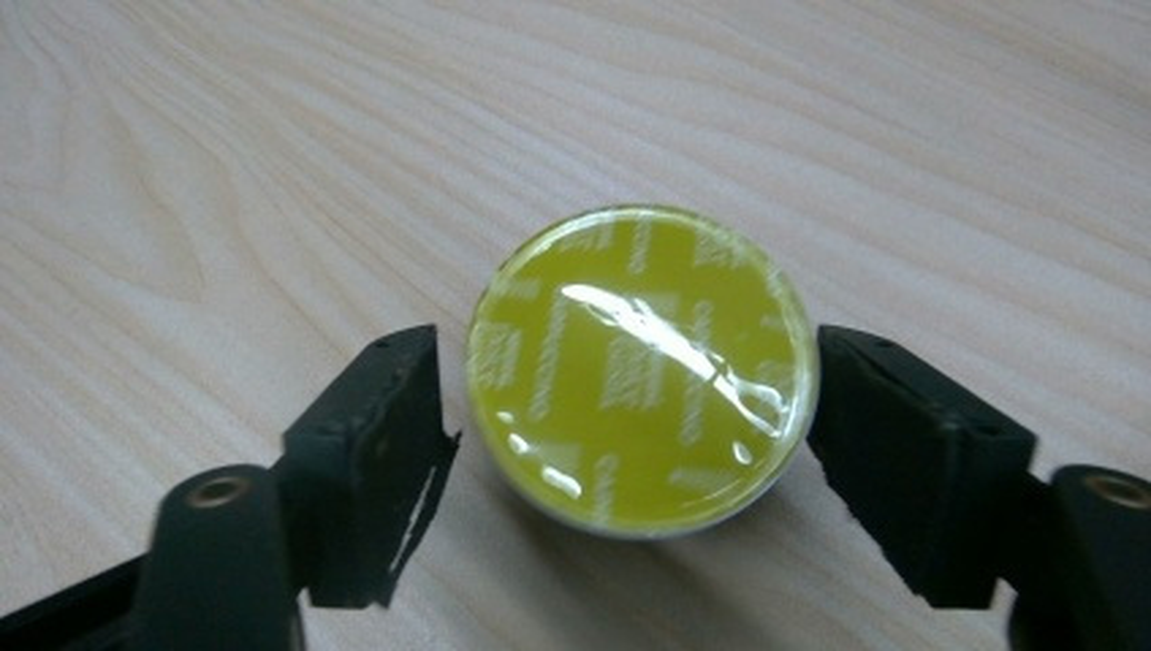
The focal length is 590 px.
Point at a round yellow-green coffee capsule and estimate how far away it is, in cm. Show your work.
Position in the image: (644, 364)
Edge pixels: (468, 371), (815, 371)
Apparent span = 815 − 468 = 347 px
True span ≈ 4.6 cm
Distance from the camera = focal length × true span / apparent span = 590 × 4.6 / 347 = 7.8 cm
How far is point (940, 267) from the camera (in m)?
0.132
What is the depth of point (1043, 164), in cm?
14.0
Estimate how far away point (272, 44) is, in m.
0.167
